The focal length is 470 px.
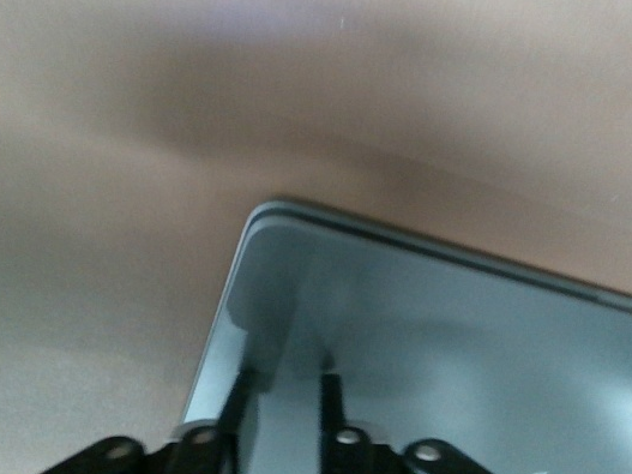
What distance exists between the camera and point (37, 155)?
0.412ft

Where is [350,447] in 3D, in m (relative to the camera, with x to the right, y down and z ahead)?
(0.008, 0.051, 0.114)

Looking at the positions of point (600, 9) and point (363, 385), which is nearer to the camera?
point (600, 9)

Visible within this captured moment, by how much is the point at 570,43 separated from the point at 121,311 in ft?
0.518

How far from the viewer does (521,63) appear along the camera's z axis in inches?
4.92

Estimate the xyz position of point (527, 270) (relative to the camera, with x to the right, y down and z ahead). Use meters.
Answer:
(0.073, 0.012, 0.161)

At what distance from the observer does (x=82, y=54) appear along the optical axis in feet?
0.373

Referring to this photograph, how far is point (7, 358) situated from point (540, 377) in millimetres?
198

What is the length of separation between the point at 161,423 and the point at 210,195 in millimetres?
103

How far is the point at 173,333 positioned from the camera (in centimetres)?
16.2

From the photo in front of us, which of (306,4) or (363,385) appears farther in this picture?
(363,385)

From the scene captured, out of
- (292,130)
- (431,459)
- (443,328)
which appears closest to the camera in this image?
(431,459)

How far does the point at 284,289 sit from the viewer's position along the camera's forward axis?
0.494 feet

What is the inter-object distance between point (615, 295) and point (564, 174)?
6.0cm

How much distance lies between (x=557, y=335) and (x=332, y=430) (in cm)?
10.0

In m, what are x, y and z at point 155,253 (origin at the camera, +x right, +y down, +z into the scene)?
(-0.050, 0.005, 0.145)

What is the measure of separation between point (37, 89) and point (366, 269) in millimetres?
105

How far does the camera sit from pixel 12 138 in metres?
0.123

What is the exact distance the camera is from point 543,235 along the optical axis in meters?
0.156

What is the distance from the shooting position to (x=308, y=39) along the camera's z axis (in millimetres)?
117

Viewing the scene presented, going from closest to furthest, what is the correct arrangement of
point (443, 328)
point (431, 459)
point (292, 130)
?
1. point (431, 459)
2. point (292, 130)
3. point (443, 328)

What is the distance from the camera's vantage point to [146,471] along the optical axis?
112mm

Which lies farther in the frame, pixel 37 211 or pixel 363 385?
pixel 363 385
